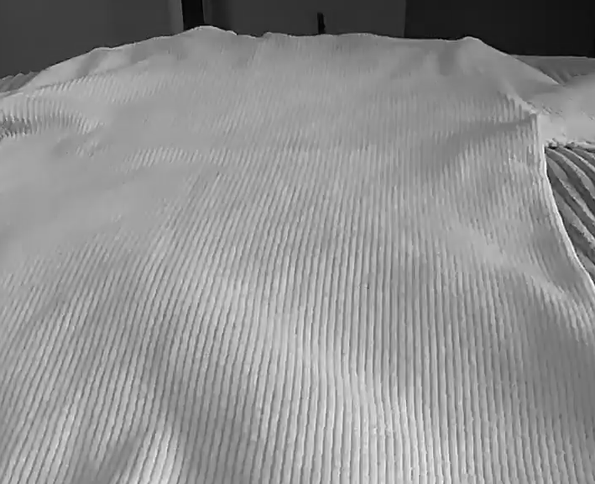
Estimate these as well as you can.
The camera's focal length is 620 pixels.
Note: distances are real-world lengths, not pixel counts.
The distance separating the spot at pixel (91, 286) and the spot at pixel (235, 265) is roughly seven centimetres.
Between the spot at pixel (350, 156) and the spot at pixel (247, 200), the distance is eight centimetres.
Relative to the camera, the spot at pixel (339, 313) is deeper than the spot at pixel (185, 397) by five centimetres.
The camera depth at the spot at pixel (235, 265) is thirty centimetres.
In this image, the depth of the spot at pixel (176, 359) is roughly twenty-four centimetres.
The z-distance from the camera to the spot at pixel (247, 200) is thirty-five centimetres.
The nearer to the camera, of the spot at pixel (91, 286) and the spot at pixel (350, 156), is the spot at pixel (91, 286).
